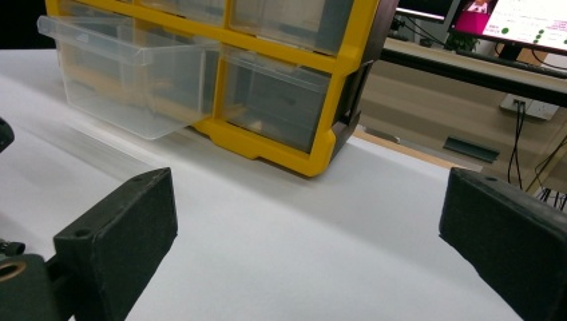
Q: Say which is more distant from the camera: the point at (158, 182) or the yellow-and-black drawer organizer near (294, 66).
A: yellow-and-black drawer organizer near (294, 66)
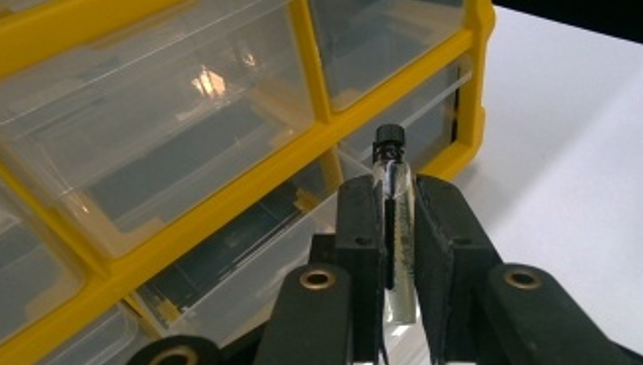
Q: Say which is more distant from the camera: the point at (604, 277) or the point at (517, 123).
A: point at (517, 123)
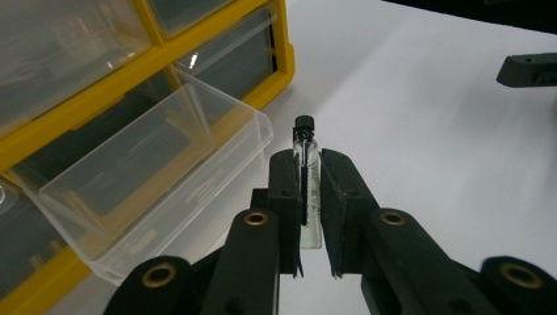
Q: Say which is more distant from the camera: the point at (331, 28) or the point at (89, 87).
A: point at (331, 28)
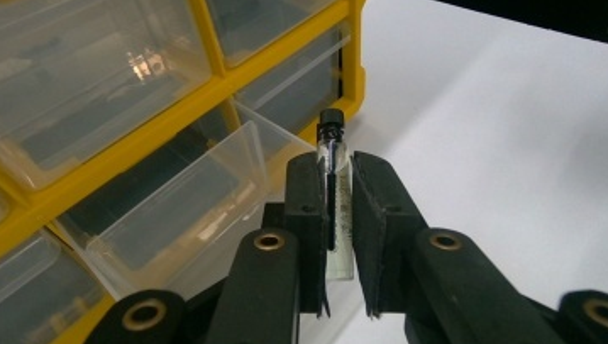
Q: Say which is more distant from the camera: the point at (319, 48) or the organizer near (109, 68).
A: point at (319, 48)
